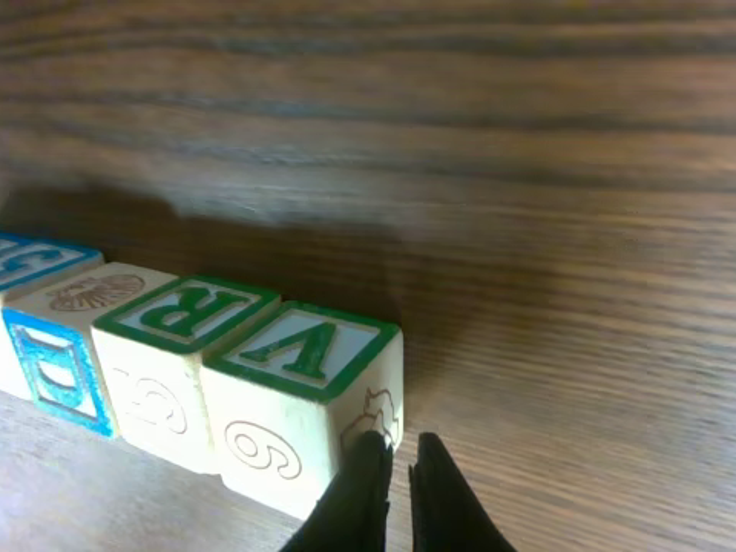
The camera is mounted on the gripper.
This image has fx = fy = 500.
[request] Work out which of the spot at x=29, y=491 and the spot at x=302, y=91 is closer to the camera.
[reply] the spot at x=302, y=91
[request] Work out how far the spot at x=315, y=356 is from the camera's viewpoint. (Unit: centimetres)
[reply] about 9.6cm
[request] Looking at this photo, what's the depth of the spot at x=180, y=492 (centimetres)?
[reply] about 17.8cm
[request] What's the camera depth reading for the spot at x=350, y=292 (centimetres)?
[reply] about 11.0cm
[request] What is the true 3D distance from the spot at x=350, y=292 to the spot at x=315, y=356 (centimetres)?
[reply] about 2.0cm
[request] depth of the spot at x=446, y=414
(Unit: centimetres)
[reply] about 11.0cm
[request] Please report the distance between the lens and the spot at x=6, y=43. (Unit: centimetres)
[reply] about 13.5cm
